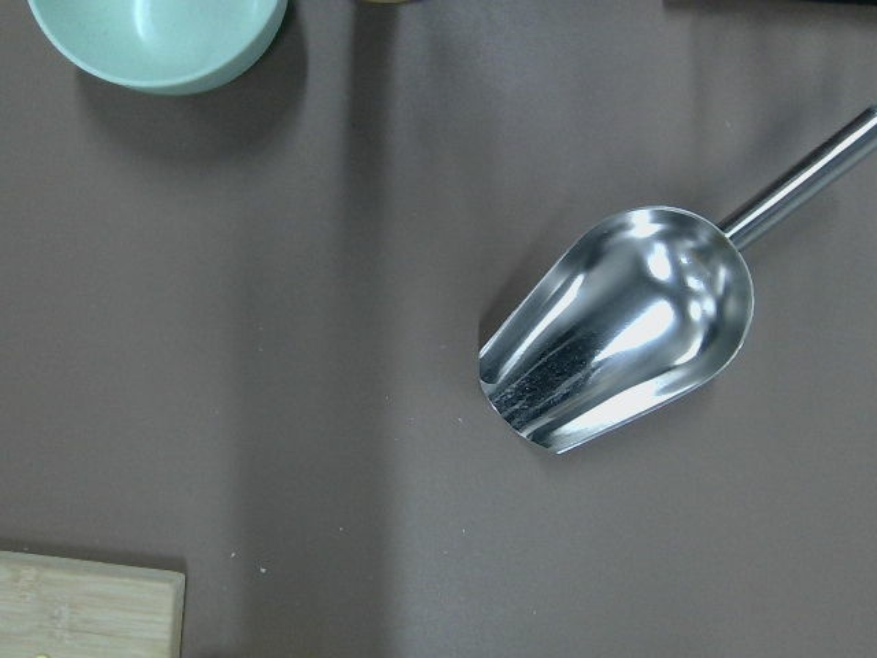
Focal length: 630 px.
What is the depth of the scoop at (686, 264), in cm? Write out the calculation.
Real size ≈ 8.5 cm
Edge pixels: (658, 207), (734, 359)
Apparent size = √((734 − 658)² + (359 − 207)²) = 170 px
Depth = focal length × real size ÷ apparent size = 630 × 8.5 ÷ 170 = 31.5 cm
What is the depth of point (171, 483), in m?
0.368
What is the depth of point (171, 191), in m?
0.368
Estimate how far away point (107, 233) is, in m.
0.369
